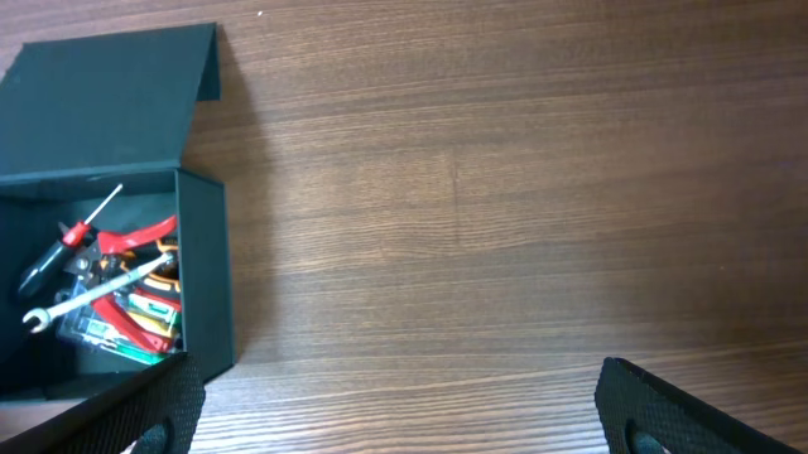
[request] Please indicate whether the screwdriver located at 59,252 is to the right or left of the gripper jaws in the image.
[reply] Left.
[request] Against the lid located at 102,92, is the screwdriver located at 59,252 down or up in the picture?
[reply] Down.
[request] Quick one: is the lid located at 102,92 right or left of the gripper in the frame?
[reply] Left.
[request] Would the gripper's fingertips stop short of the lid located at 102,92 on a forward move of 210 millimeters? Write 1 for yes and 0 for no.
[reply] 1
